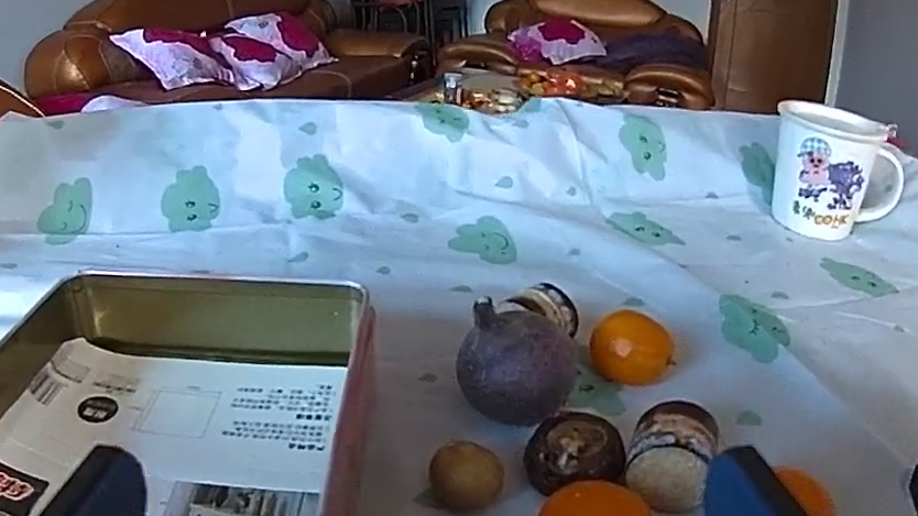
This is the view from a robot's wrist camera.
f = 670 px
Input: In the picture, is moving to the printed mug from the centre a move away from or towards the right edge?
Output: Towards.
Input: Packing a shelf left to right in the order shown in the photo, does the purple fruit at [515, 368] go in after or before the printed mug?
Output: Before.
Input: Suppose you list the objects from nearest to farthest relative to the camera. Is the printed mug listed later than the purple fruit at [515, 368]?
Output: Yes.
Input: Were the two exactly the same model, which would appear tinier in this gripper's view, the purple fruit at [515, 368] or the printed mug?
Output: The printed mug.
